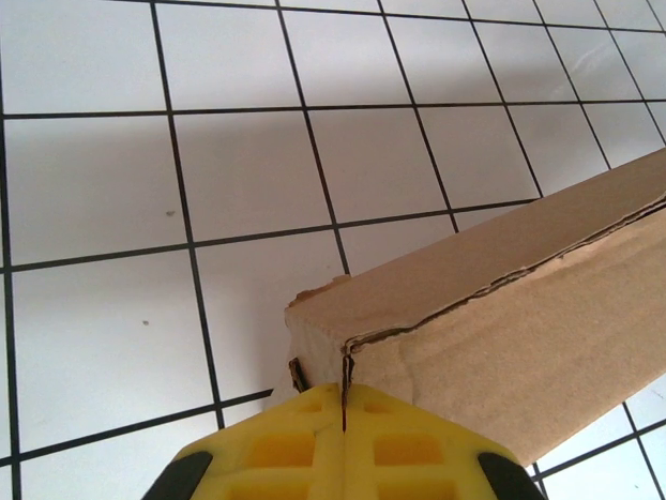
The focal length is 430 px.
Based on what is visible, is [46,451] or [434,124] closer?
[46,451]

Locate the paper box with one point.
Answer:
(508,315)

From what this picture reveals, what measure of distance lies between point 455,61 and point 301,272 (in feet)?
0.861

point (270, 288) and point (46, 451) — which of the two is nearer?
point (46, 451)

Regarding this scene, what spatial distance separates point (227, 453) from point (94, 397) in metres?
0.206

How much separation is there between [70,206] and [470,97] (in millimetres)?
336

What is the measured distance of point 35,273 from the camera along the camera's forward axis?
240 mm

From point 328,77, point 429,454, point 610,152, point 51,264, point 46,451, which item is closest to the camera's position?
point 429,454

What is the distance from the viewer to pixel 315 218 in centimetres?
30.3

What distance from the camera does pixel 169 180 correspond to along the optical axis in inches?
11.05

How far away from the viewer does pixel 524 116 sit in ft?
1.319

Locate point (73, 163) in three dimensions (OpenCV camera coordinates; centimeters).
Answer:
(-16.4, -5.5, 26.6)

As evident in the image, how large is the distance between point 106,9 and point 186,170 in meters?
0.141

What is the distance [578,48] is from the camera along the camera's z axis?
0.464m

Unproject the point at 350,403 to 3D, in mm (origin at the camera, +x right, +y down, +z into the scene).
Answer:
(3, 29, 81)

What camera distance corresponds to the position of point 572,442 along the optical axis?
0.302 m

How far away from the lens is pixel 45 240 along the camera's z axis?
0.811 feet

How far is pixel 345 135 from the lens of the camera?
0.334m
